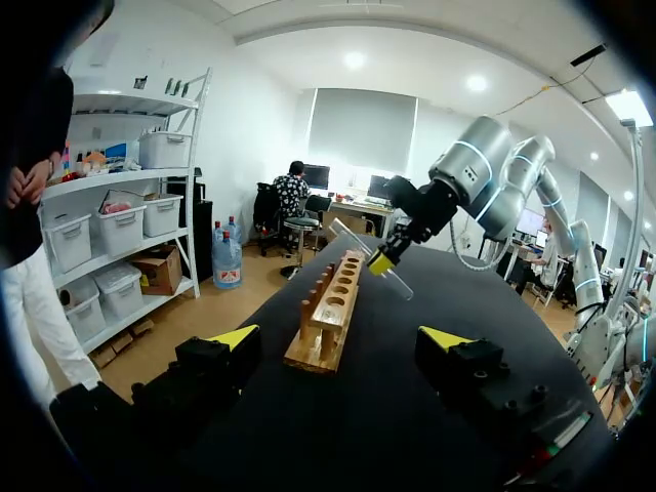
- Tell me: the surface at (433, 133) or the surface at (371, 367), which is nearer the camera?
- The surface at (371, 367).
- Tell me: the surface at (196, 119) or the surface at (398, 153), which is nearer the camera?
- The surface at (196, 119).
- Tell me: the surface at (362, 373) or the surface at (418, 140), which is nearer the camera?
- The surface at (362, 373).
- how far the surface at (196, 119) from the surface at (433, 133)
- 275.6 cm.
- So how far away from us is the surface at (296, 306) in this picture?
- 37.6 cm.
